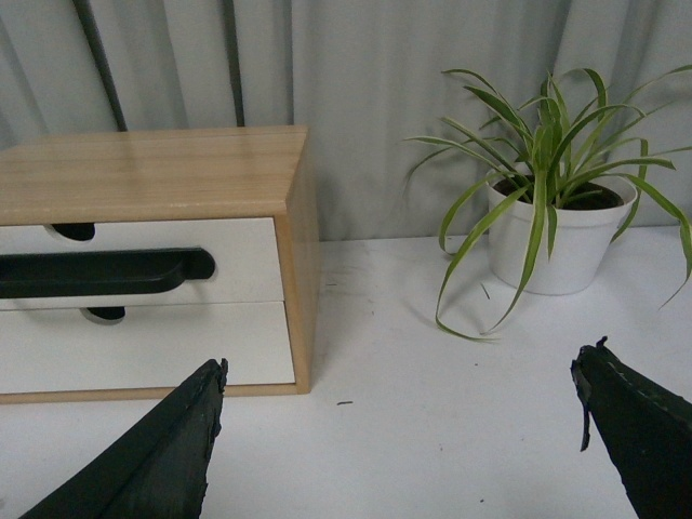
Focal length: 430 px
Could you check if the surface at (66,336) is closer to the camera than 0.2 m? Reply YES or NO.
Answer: NO
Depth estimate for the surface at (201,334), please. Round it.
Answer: roughly 39 cm
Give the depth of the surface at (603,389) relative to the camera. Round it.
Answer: roughly 9 cm
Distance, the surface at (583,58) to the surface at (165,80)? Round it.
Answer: roughly 54 cm
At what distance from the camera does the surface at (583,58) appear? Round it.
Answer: roughly 54 cm
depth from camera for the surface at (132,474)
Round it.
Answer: roughly 7 cm
